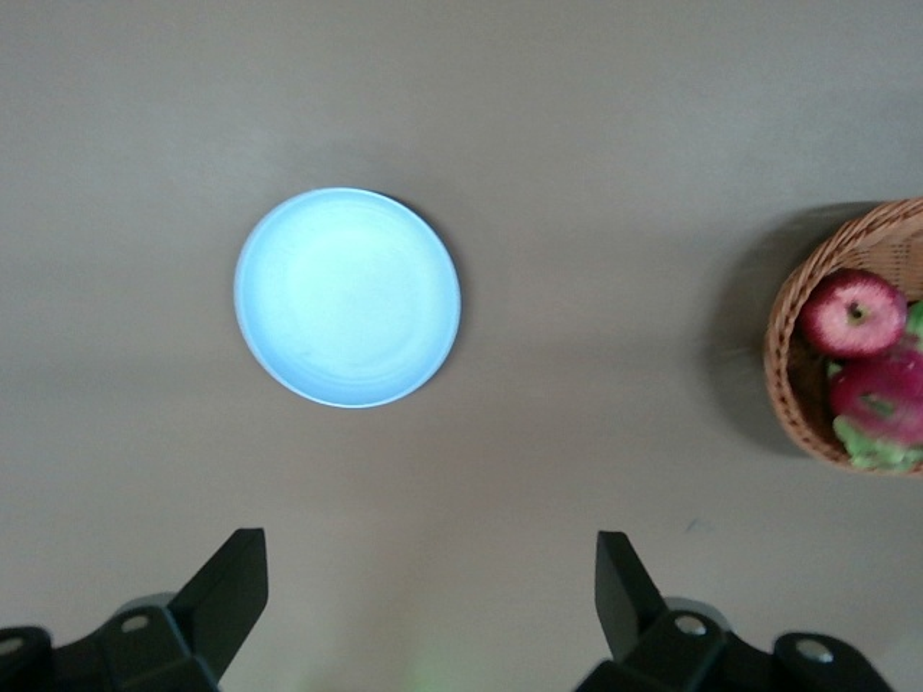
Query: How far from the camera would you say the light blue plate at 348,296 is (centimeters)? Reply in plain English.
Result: The camera sees the light blue plate at 348,296 at a depth of 51.9cm.
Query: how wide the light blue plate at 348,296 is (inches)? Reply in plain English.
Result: To fit around the light blue plate at 348,296, the fingers should spread 8.0in.
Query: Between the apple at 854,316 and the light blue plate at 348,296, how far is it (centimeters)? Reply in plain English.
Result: The distance separating the light blue plate at 348,296 and the apple at 854,316 is roughly 42.4cm.
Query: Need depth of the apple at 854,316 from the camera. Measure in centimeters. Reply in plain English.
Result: Seen from the camera, the apple at 854,316 lies at a depth of 43.6cm.
